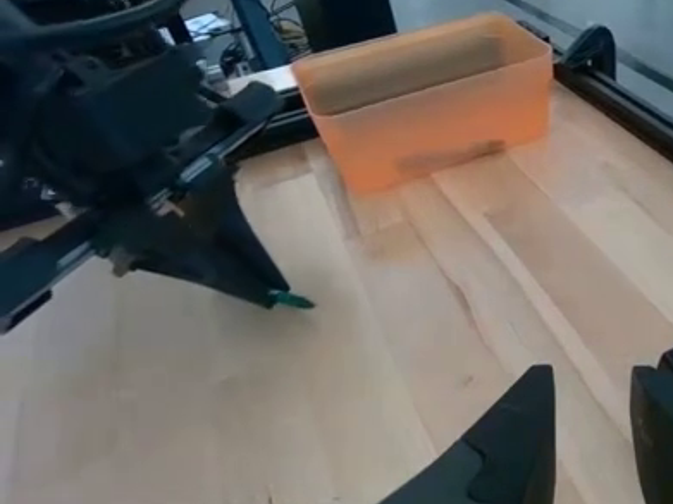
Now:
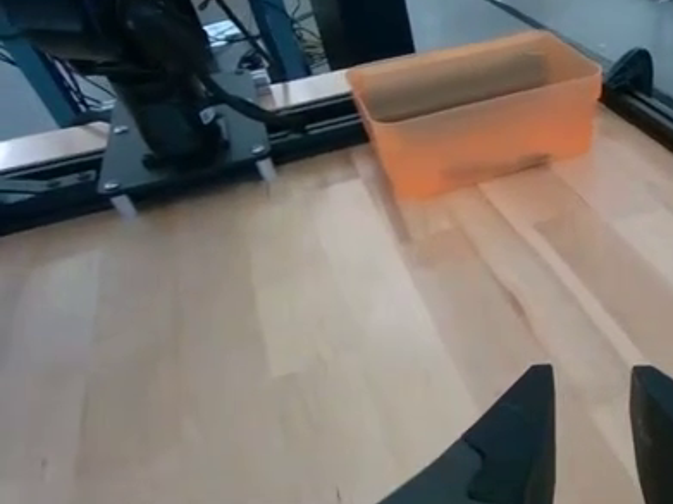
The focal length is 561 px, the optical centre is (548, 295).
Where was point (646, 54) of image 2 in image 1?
[606, 31]
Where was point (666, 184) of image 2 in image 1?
[623, 166]
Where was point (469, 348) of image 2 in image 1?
[411, 345]
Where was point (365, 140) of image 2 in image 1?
[315, 134]
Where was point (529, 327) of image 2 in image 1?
[474, 322]
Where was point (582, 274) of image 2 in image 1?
[531, 263]
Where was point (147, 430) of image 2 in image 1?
[83, 442]
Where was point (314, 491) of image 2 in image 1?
[246, 498]
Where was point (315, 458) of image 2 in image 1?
[250, 464]
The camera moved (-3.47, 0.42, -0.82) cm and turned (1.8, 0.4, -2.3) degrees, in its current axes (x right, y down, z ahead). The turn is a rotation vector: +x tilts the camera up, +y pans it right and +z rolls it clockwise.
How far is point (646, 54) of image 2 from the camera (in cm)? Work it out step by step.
Match in image 1: (606, 31)
Lens distortion: small
With the camera's turn undone = (606, 31) rotated by (-1.8, -0.4, 2.3) degrees = (611, 55)
Disparity in x = 611 − 646 = -35 px
Pixels from centre = 611 − 548 = 63 px
Depth = (focal length × move right − pixels from centre × move ahead) ÷ disparity = (561 × (-3.47) − 63 × (-0.82)) ÷ (-35) = (-1946.67 − (-51.66)) ÷ (-35) = -1895.01 ÷ (-35) = 54.1 cm
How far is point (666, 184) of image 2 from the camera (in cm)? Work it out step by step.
Match in image 1: (623, 166)
Lens distortion: small
With the camera's turn undone = (623, 166) rotated by (-1.8, -0.4, 2.3) degrees = (623, 188)
Disparity in x = 623 − 666 = -43 px
Pixels from centre = 623 − 548 = 75 px
Depth = (focal length × move right − pixels from centre × move ahead) ÷ disparity = (561 × (-3.47) − 75 × (-0.82)) ÷ (-43) = (-1946.67 − (-61.5)) ÷ (-43) = -1885.17 ÷ (-43) = 43.8 cm
